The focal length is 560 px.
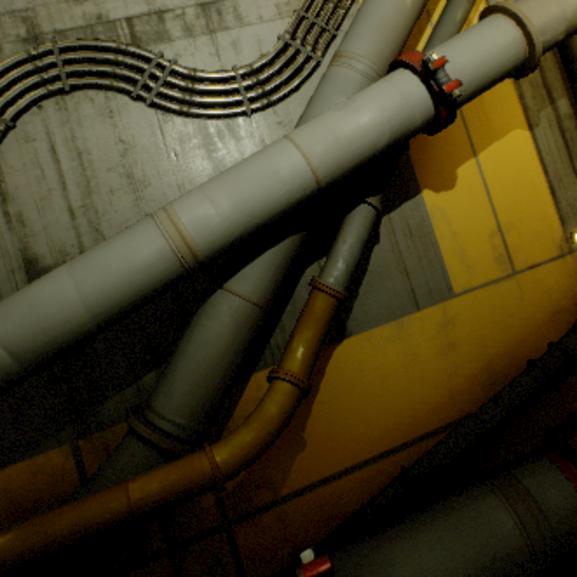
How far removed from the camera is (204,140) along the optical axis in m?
4.76

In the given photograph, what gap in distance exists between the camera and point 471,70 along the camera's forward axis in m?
3.82

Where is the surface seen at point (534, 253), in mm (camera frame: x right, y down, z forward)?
(2399, -358, 5267)

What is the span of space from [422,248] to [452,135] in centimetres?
114

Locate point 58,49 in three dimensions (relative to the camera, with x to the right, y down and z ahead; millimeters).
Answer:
(-1875, -1972, 4448)

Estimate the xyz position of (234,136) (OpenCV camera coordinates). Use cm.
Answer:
(-46, -135, 479)

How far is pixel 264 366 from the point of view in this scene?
4.93m

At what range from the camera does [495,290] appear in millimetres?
5224

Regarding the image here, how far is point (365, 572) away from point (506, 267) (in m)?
2.84

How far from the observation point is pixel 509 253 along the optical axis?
5230mm

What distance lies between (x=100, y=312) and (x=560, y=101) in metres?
4.71

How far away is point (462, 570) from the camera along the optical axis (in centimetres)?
392

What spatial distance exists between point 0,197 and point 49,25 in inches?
58.5

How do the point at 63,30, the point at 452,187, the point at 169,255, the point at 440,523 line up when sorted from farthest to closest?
1. the point at 452,187
2. the point at 63,30
3. the point at 440,523
4. the point at 169,255

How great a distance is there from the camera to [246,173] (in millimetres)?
3654

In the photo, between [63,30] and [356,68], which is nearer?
[356,68]

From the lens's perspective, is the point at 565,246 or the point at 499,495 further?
the point at 565,246

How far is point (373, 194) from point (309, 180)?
0.95m

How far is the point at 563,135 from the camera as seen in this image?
17.3ft

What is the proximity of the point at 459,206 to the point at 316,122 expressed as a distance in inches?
79.5

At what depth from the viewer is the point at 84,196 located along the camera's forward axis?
15.2 ft

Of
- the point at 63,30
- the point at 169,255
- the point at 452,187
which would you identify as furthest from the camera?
the point at 452,187

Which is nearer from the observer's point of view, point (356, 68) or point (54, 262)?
point (356, 68)
